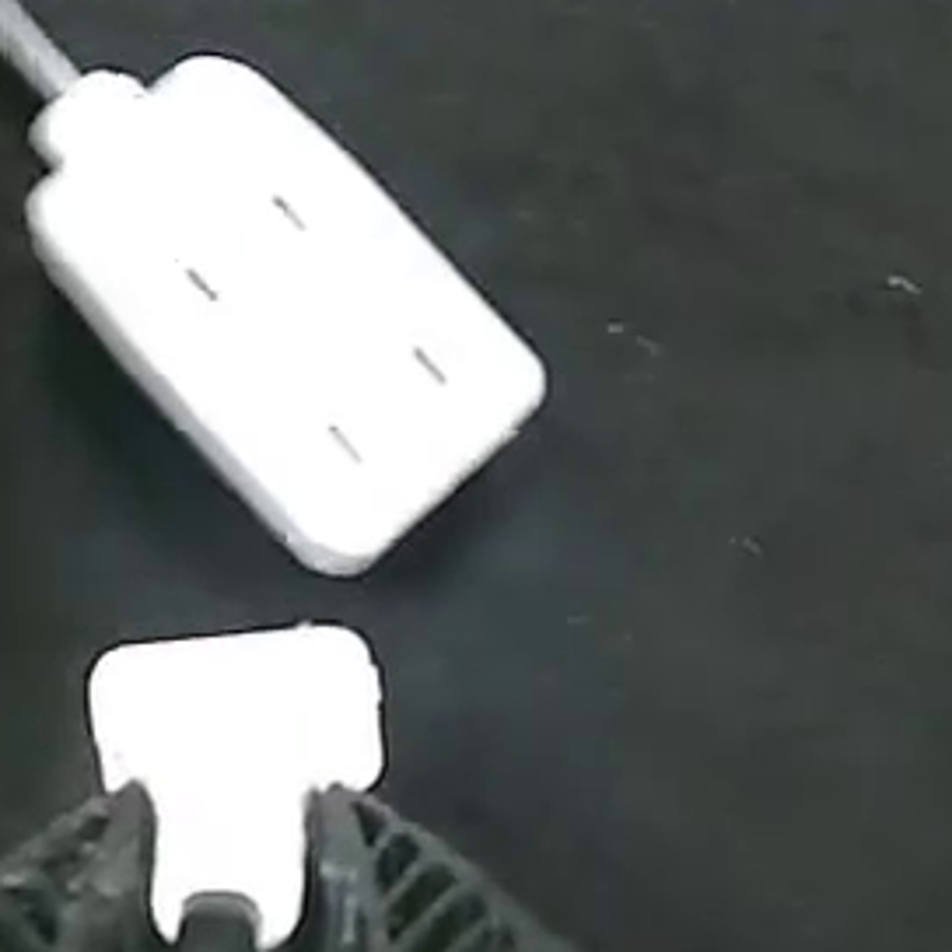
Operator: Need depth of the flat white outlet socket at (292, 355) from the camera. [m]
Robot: About 0.161 m from the camera.
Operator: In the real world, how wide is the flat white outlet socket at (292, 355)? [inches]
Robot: 1.3 in
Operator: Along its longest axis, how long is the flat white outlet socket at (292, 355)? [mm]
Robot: Roughly 59 mm.
